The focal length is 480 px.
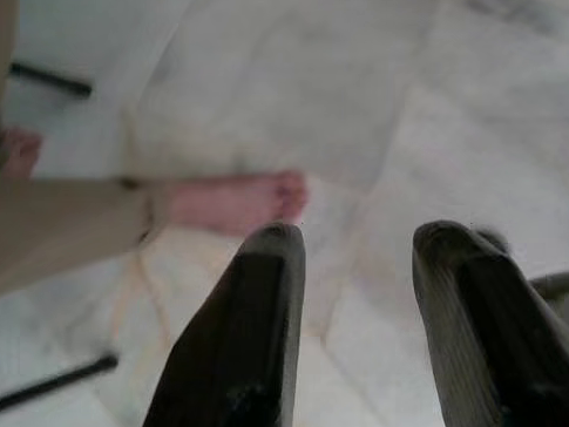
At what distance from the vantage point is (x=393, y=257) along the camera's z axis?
2.070 ft

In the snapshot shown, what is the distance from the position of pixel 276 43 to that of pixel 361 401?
52.1 cm

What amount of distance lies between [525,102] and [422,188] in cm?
17.5

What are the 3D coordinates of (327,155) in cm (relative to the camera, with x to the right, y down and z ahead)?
(6.1, -8.1, 65.8)

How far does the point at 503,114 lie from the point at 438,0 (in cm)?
18.6

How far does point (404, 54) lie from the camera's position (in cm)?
64.3

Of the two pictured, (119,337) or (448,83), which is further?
(119,337)

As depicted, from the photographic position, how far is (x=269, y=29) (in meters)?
0.72

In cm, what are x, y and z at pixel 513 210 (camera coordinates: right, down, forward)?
(29.8, -0.4, 59.8)

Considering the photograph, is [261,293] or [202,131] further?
[202,131]

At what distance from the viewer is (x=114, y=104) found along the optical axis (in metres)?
0.82

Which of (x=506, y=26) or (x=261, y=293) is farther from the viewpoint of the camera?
(x=506, y=26)

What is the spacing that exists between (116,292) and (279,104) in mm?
374

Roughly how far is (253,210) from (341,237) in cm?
12.4

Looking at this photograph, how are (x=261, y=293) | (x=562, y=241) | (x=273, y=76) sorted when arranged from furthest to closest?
(x=273, y=76), (x=562, y=241), (x=261, y=293)

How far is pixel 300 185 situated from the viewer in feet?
2.14

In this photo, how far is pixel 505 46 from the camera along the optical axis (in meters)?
0.61

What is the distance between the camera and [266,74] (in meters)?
0.70

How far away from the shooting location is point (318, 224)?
0.66 metres

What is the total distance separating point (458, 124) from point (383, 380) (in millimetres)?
355

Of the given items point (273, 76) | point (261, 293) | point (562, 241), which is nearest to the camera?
point (261, 293)

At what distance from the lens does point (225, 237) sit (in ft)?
2.26

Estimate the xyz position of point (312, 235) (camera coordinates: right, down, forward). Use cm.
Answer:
(4.0, 2.9, 65.7)
